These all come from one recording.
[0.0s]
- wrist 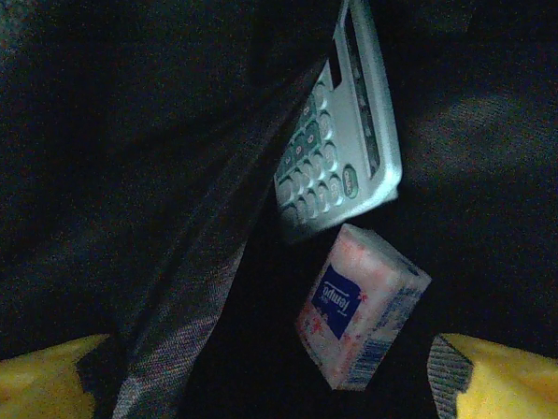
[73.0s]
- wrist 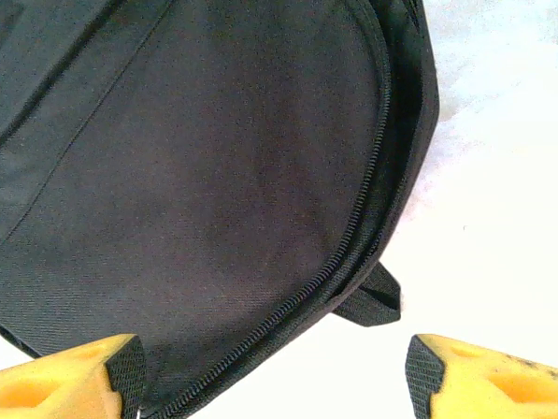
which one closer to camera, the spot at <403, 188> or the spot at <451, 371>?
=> The spot at <451, 371>
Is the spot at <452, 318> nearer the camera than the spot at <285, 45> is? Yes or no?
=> No
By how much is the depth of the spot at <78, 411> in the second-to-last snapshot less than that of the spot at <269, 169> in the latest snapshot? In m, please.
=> 0.094 metres
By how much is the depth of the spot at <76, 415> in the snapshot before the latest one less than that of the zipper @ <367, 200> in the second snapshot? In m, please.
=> 0.080 metres
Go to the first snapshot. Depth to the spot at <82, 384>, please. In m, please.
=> Roughly 0.075 metres
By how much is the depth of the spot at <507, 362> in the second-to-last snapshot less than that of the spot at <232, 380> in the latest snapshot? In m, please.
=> 0.067 metres
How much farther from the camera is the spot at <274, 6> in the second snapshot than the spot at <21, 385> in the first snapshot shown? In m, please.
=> 0.110 metres
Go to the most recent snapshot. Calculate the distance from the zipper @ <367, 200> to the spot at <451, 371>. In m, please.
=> Roughly 0.089 metres
